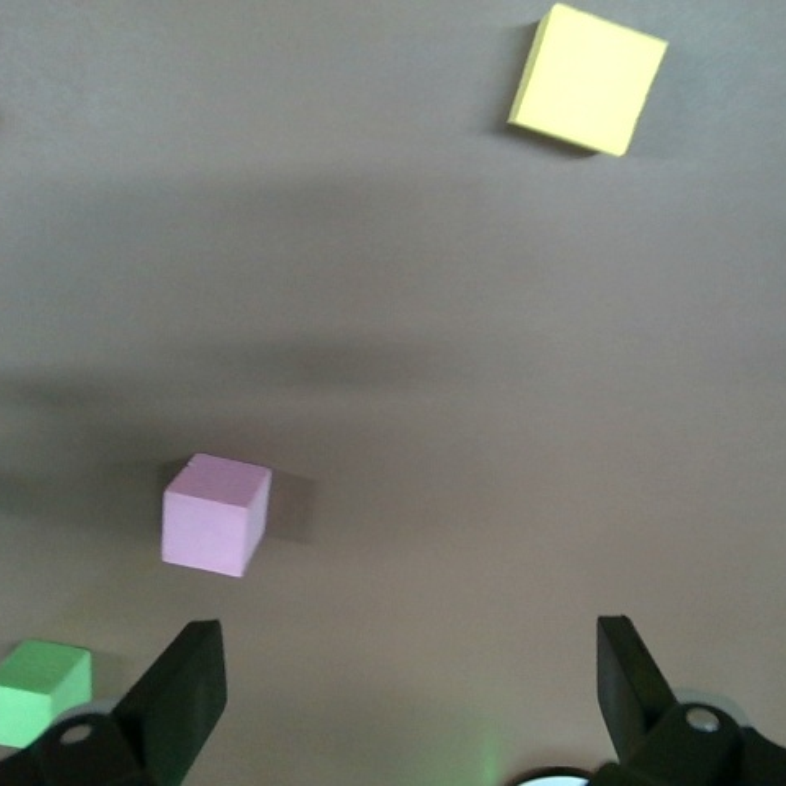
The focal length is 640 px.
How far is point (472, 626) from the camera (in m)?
0.55
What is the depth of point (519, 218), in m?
0.42
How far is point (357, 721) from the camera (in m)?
0.60
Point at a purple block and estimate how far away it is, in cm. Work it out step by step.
Position in the image: (213, 521)
Endpoints: (202, 566), (225, 459)
Apparent size = √((225 − 202)² + (566 − 459)²) = 109 px
Real size ≈ 8.0 cm
Depth = focal length × real size / apparent size = 640 × 8.0 / 109 = 47.0 cm
